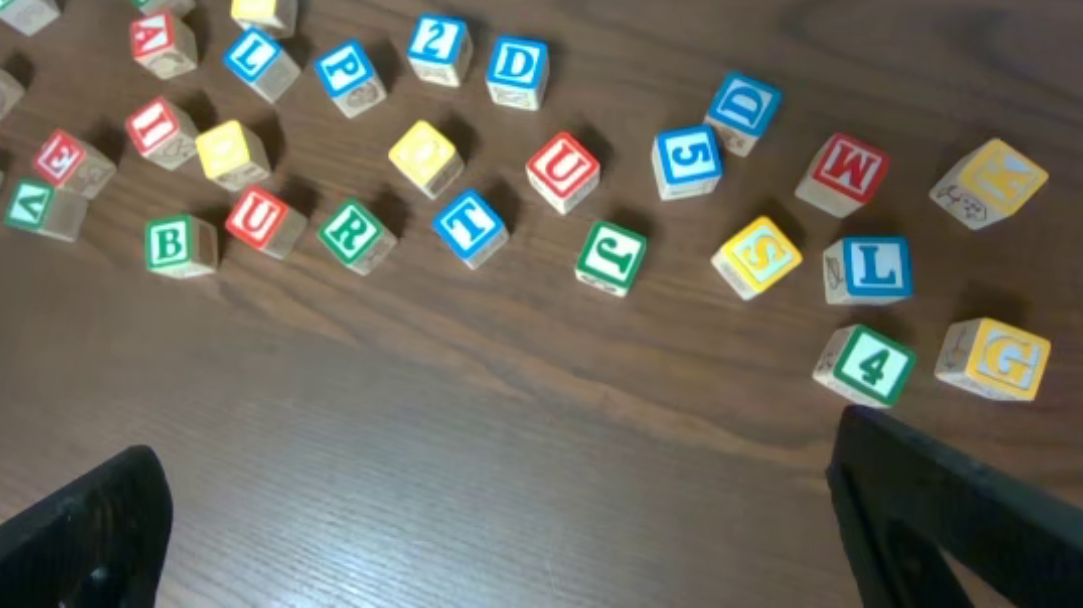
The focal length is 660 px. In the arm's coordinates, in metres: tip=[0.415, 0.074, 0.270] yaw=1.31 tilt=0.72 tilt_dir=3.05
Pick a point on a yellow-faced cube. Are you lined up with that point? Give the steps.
Yellow-faced cube: pixel (755, 258)
Going straight down, the gripper lands at: (554, 444)
Offset right in the image ≈ 0.106 m
Offset up in the image ≈ 0.091 m
Image right, in the arm's axes = (cos(yaw), sin(yaw)) = (cos(1.31), sin(1.31)) = (0.258, 0.966)
Image up, in the arm's axes = (-sin(yaw), cos(yaw)) = (-0.966, 0.258)
Move = offset right × image right + offset up × image up = 0.106 × (0.258, 0.966) + 0.091 × (-0.966, 0.258) = (-0.061, 0.126) m
Target = tip + move = (0.415, 0.074) + (-0.061, 0.126) = (0.354, 0.200) m
Length of the move = √((-0.061)² + 0.126²) = 0.140 m
Lined up (within 0.02 m)? 0.140 ≥ 0.02, so no
